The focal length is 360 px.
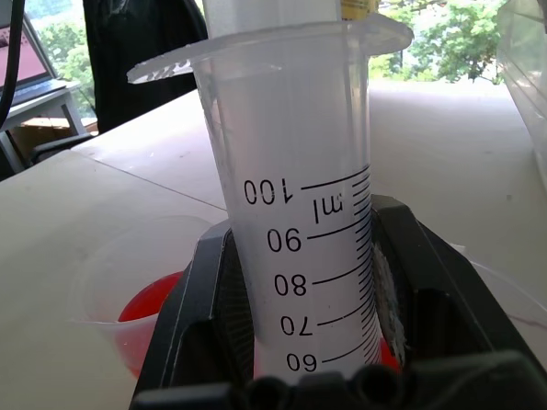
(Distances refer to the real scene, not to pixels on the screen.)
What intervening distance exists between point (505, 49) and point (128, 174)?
417 mm

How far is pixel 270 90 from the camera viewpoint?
67mm

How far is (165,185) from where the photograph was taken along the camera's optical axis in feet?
1.380

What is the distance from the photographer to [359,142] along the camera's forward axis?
0.241ft

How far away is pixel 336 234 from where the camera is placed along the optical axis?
2.93 inches

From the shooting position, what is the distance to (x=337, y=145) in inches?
2.76

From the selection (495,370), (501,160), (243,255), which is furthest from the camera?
(501,160)

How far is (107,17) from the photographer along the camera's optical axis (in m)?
0.916

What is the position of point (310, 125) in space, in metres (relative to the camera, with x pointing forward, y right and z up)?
(0.068, 0.007, 0.015)

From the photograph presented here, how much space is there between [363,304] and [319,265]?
18mm

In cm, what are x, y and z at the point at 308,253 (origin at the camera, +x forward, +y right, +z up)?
(7.5, 0.7, -1.0)

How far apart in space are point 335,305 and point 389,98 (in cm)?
50.9

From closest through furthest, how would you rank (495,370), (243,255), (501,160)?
(495,370) < (243,255) < (501,160)

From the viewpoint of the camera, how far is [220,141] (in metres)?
0.074

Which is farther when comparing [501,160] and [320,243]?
[501,160]

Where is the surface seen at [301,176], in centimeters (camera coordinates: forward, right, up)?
(7.0, 0.5, 0.5)

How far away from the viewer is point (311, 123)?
68mm

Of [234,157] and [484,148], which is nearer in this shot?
[234,157]

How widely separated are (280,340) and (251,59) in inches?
2.41

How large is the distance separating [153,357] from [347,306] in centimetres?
4.2

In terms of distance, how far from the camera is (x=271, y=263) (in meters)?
0.077

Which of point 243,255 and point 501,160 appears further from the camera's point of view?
point 501,160

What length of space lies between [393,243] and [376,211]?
0.013 m
